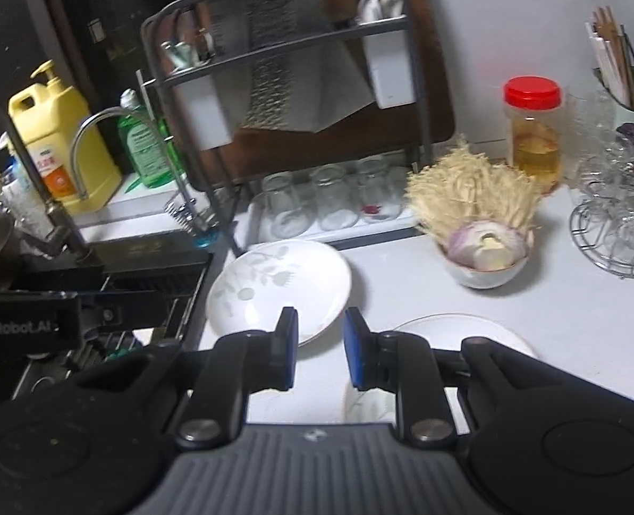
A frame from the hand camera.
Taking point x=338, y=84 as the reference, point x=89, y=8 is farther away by 7.0 inches.
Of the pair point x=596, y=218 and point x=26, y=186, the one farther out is point x=26, y=186.
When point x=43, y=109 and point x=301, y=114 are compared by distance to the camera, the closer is point x=301, y=114.
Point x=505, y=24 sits 18.4 inches from the camera.
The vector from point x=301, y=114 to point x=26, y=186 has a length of 27.6 inches.
